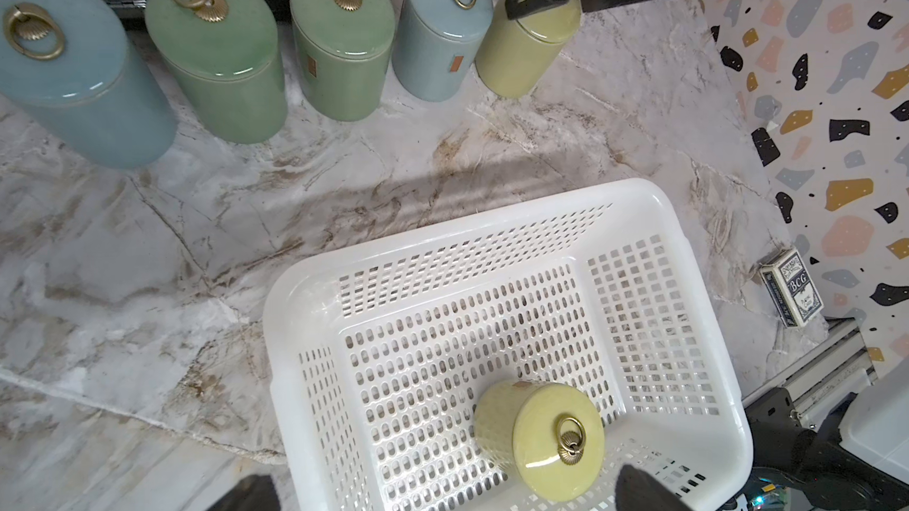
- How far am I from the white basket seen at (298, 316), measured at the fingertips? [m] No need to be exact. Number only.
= 0.16
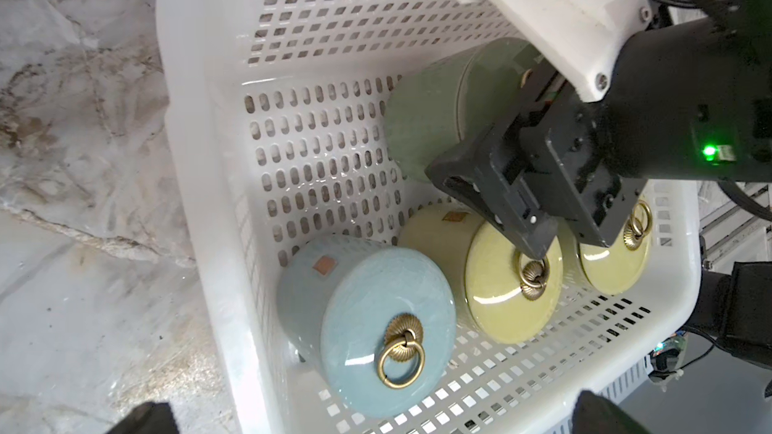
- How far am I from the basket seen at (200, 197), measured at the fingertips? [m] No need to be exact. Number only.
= 0.10
